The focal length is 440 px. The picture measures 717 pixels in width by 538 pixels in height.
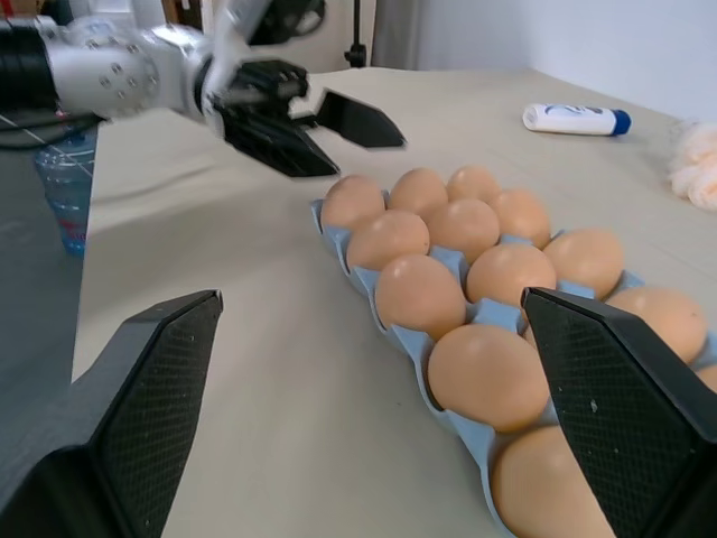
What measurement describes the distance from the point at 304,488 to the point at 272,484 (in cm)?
1.2

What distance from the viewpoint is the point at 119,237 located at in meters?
0.31

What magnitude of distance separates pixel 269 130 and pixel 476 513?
0.759 feet

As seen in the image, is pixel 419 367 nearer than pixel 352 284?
Yes

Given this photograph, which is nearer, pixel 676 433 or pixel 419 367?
pixel 676 433

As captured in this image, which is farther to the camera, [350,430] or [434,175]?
[434,175]

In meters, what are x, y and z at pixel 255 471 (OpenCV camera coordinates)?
(-0.038, 0.083, 0.176)

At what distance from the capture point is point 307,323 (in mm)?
249

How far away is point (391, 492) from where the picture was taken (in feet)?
0.56

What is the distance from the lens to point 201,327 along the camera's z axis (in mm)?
90

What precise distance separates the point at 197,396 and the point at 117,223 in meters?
0.28

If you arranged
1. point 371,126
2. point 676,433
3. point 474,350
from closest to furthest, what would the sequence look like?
point 676,433 < point 474,350 < point 371,126

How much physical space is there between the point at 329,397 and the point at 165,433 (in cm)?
14.2

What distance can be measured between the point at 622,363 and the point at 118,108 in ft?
1.08

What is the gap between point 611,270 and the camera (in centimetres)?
25.1

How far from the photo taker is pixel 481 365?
18.1cm

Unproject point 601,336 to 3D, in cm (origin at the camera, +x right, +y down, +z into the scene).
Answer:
(4.2, 1.2, 7.4)

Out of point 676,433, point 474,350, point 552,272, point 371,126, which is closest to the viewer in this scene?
point 676,433

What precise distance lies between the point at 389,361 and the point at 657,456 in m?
0.17

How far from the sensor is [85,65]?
0.28 meters

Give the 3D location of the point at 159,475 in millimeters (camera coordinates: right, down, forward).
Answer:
(-30, 33, 69)

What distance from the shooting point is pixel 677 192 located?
43.0 cm

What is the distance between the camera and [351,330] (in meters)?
0.25
